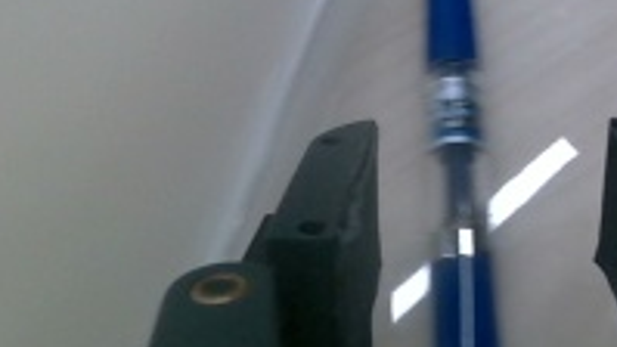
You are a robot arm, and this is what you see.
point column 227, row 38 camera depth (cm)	16
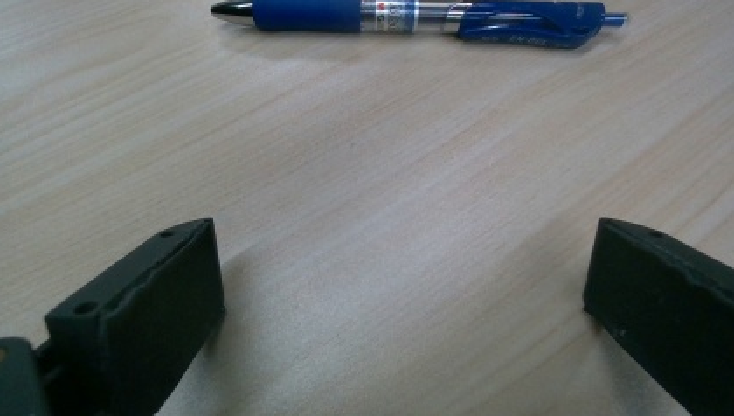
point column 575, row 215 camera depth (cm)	11
